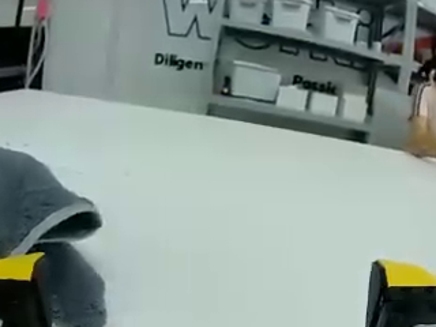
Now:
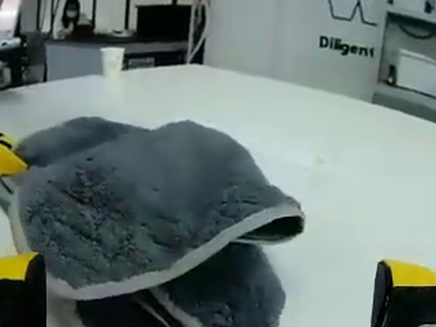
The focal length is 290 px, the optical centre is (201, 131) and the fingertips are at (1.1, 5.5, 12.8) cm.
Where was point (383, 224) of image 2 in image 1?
[193, 217]
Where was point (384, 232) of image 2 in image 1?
[195, 224]
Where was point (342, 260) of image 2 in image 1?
[150, 251]
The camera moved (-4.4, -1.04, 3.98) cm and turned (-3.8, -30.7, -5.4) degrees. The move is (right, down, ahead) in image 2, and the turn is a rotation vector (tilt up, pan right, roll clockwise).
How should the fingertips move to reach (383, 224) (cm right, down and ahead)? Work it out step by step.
In image 1: (193, 217)
Lens distortion: too large to triangulate
Estimated depth ≈ 25.0 cm
Right of the camera ≈ 19.1 cm
Down from the camera ≈ 9.8 cm
From the fingertips = (right, down, depth) - fingertips = (19.1, 9.8, 25.0) - (1.1, 5.5, 12.8) = (18.0, 4.3, 12.2) cm
Between the fingers? no
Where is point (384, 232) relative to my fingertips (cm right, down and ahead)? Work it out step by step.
In image 1: (195, 224)
Lens distortion: too large to triangulate
Estimated depth ≈ 23.7 cm
Right of the camera ≈ 18.5 cm
Down from the camera ≈ 10.2 cm
From the fingertips = (right, down, depth) - fingertips = (18.5, 10.2, 23.7) - (1.1, 5.5, 12.8) = (17.4, 4.7, 10.9) cm
Between the fingers? no
